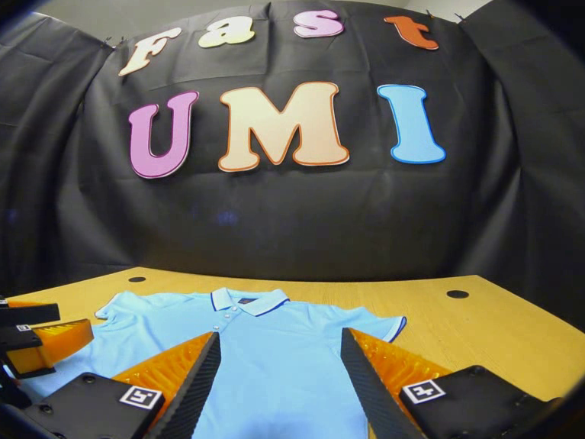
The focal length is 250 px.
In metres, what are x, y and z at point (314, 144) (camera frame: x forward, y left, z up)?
(0.627, -0.061, 0.227)

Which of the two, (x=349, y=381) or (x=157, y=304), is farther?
(x=157, y=304)

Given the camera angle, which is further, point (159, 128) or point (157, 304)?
point (159, 128)

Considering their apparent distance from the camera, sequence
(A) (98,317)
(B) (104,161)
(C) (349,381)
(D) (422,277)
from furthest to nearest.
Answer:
(B) (104,161) → (D) (422,277) → (A) (98,317) → (C) (349,381)

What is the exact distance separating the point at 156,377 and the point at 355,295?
472 millimetres

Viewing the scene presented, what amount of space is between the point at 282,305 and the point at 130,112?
87.0cm

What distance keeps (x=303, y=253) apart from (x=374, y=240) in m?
0.191

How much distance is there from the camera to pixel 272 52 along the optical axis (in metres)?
0.651

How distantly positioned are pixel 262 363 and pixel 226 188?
520 mm

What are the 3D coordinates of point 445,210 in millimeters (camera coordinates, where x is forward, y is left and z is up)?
(576, -420, 32)

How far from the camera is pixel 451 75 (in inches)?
22.22

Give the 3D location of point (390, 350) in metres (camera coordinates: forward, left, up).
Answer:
(0.106, -0.054, -0.078)

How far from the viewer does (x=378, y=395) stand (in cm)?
6.9

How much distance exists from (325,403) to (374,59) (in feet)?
3.089

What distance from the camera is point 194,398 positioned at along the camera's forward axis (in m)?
0.073

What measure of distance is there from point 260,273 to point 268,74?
69.7cm

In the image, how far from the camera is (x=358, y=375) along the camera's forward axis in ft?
0.329

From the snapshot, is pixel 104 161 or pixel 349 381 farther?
pixel 104 161

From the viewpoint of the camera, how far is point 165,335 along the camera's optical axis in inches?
11.79

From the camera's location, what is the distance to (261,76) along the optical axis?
649mm

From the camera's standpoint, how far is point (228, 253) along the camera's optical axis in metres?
0.675

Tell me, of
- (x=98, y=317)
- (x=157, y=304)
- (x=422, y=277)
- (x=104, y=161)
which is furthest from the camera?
(x=104, y=161)

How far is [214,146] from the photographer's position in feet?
2.124
